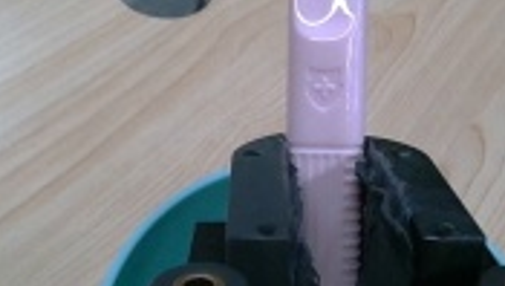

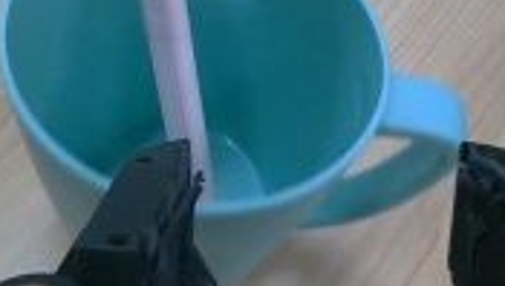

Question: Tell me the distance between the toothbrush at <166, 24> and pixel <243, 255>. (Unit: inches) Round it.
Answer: Somewhere around 2 in.

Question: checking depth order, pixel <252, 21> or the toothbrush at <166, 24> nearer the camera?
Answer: I'd say the toothbrush at <166, 24>.

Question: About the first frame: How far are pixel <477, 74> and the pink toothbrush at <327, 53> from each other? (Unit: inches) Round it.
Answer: The distance is about 10 in.

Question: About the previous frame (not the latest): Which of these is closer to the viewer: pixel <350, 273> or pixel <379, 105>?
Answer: Pixel <350, 273> is closest.

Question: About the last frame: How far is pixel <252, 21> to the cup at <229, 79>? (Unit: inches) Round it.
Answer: Around 1 in.

